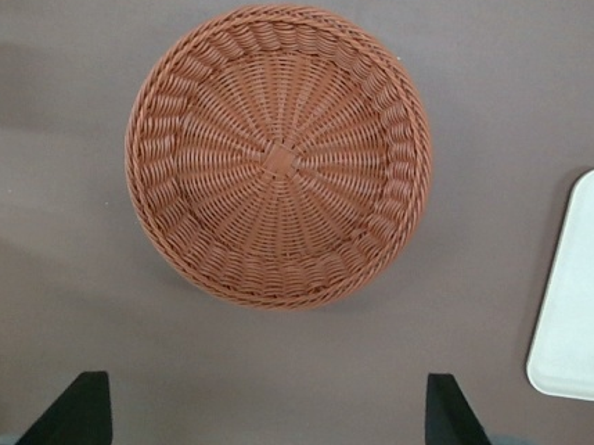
The reddish-brown woven basket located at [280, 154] lies ahead of the gripper tips, along the gripper axis, by 15.8 inches.
